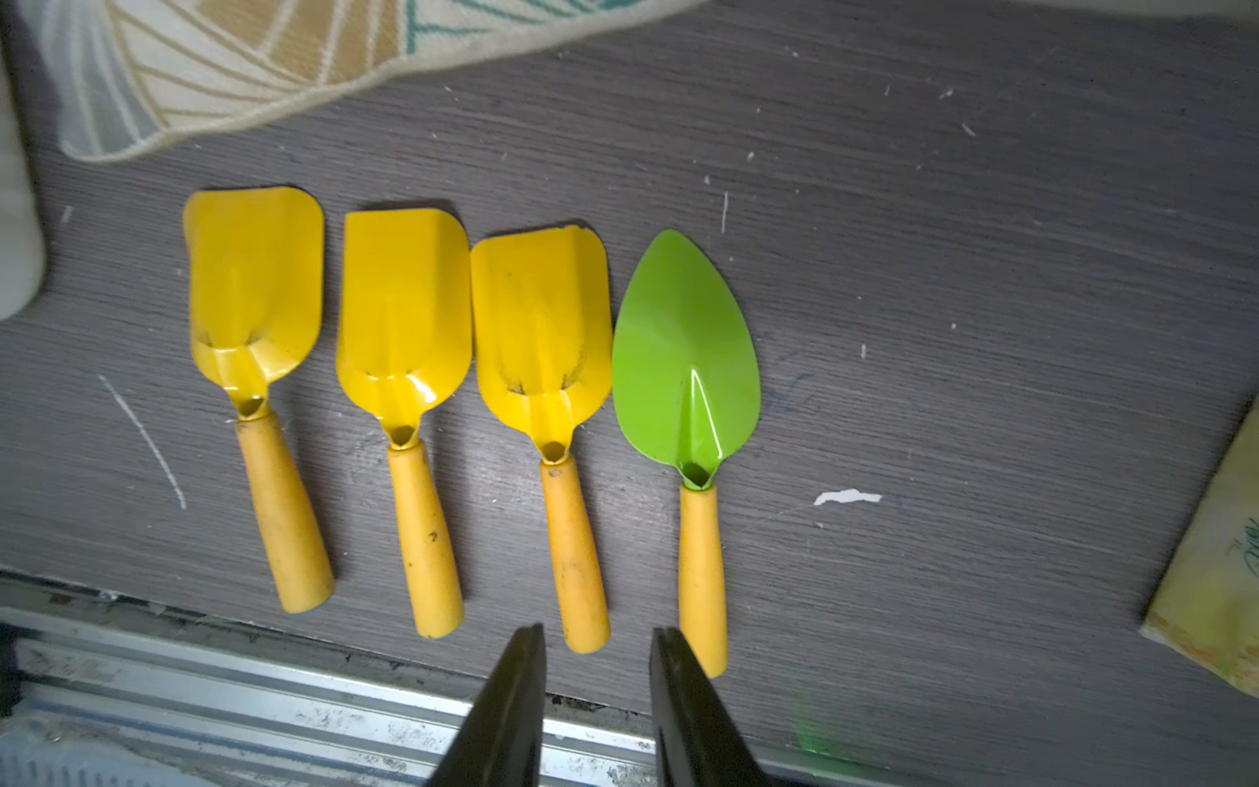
1. If the image were displayed upside down on a monitor, which of the wooden handle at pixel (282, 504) or the green shovel at pixel (684, 356) would a viewer see further up the screen?
a. the wooden handle b. the green shovel
a
2. Suppose someone at the camera is told the yellow shovel at pixel (539, 274) is rightward of the wooden handle. Were they told the truth?
a. yes b. no
a
3. When pixel columns are numbered from the right, which object has the smaller column index, the yellow shovel at pixel (539, 274) or the wooden handle?
a. the wooden handle b. the yellow shovel
b
4. If the image is revealed gradually from the bottom up, which of the green shovel at pixel (684, 356) or the wooden handle appears last?
a. the green shovel b. the wooden handle
a
